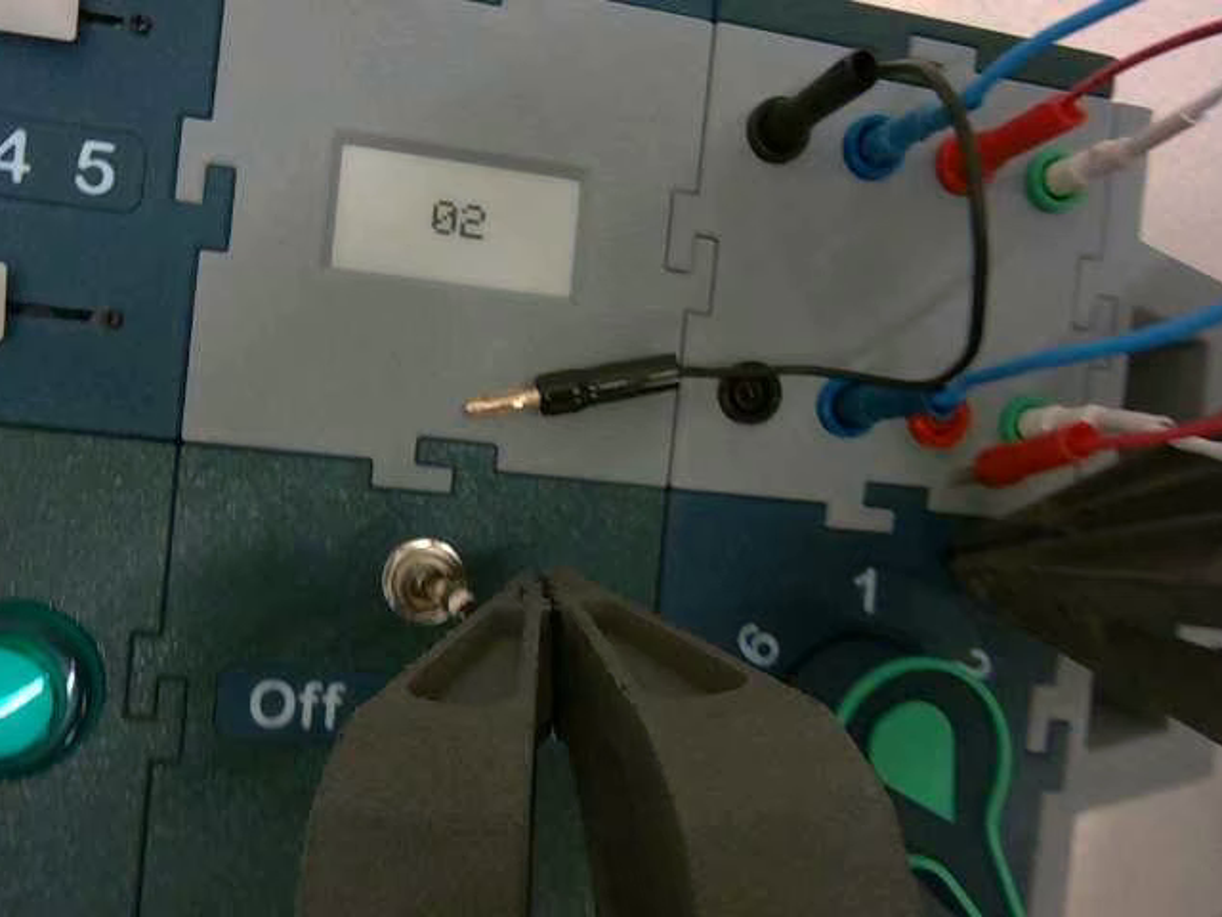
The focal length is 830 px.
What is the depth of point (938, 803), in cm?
17.2
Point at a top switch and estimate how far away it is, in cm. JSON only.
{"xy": [424, 579], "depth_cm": 17.4}
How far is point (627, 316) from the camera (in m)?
0.180
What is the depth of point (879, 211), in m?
0.190
